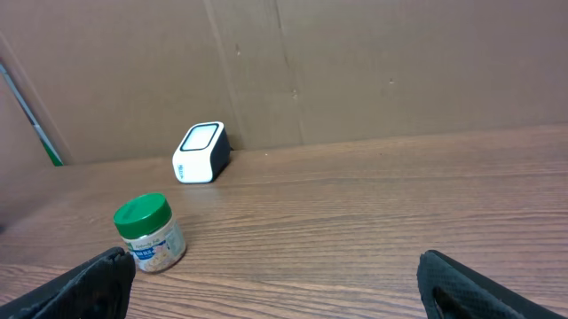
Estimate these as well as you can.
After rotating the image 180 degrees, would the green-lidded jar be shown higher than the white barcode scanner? yes
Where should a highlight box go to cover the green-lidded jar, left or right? left
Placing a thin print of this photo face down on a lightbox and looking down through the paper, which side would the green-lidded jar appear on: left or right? right
